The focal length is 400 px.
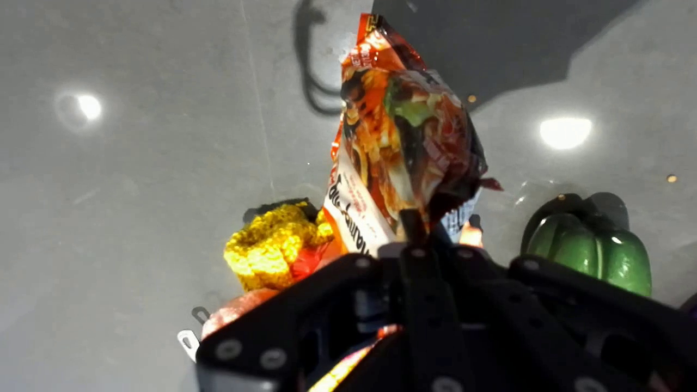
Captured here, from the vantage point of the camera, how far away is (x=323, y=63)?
319 millimetres

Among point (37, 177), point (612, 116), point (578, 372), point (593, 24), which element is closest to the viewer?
point (578, 372)

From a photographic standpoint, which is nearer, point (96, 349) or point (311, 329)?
point (311, 329)

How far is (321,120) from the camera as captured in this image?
338 mm

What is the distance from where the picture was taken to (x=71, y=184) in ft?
1.317

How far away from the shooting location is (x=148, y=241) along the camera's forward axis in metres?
0.417

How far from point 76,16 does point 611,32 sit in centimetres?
41.3

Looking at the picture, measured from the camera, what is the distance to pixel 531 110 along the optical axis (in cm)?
30.8

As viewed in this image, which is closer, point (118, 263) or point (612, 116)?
point (612, 116)

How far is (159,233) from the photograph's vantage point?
0.411 metres

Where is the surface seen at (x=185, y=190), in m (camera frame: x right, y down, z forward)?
(-0.157, -0.006, 0.385)

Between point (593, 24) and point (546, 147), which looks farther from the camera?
point (546, 147)

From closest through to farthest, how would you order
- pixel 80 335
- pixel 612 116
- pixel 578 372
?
pixel 578 372
pixel 612 116
pixel 80 335

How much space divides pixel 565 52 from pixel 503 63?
0.042m

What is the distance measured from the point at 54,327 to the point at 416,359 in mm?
574

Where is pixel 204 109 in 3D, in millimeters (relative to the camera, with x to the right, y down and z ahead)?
(-126, -77, 349)

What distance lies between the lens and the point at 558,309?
0.368ft

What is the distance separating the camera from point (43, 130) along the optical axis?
0.380 meters

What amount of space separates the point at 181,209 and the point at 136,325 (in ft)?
0.582

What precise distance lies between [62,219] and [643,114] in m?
0.541

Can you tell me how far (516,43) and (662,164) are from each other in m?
0.150

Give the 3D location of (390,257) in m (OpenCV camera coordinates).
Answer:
(0.014, 0.020, 0.134)

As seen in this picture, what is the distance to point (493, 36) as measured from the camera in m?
0.291
